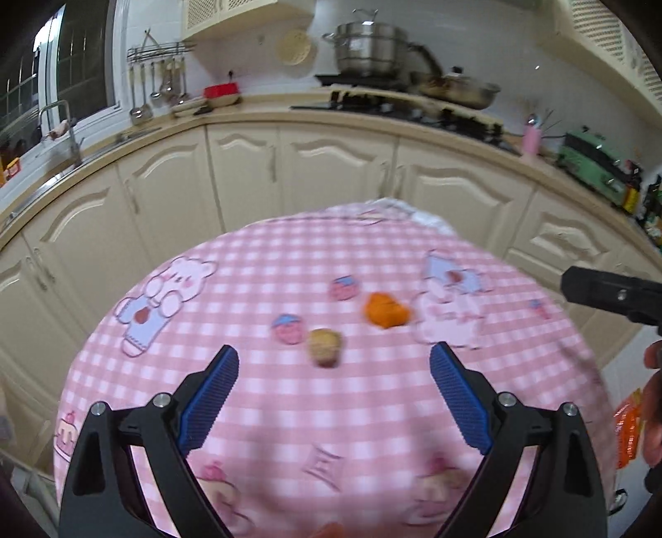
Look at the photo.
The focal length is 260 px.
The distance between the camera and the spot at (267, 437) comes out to 13.9 cm.
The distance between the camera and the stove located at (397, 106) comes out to 64.7 cm.
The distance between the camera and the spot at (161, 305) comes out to 21.2 cm.
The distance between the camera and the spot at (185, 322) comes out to 20.1 cm.
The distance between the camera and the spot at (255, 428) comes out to 14.2 cm.
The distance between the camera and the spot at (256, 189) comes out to 96.1 cm.
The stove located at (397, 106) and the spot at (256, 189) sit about 62.6 cm from each other.
